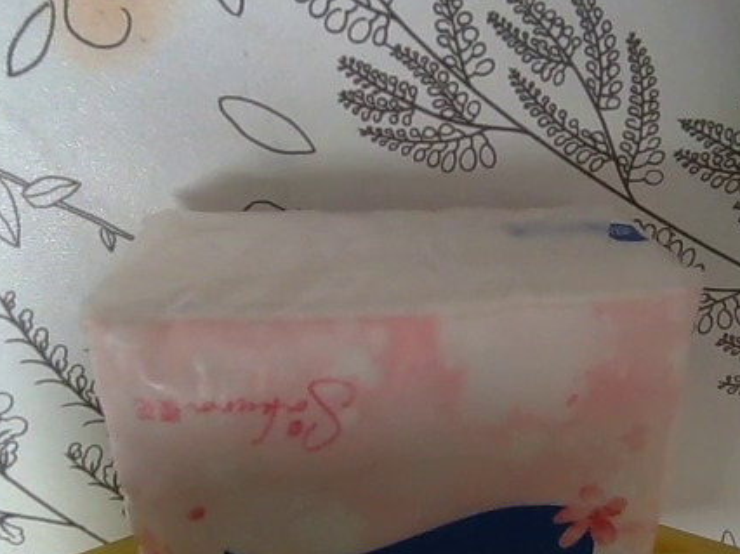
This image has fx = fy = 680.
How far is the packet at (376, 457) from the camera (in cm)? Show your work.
Actual size: about 4.8 cm
Edge pixels: (115, 457), (666, 457)
Size in the image = 666 - 115 = 551 px
Distance from the camera = focal length * actual size / size in the image = 680 * 4.8 / 551 = 5.9 cm
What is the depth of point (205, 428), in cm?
5.4
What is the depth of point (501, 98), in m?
0.075
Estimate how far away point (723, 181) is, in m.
0.081
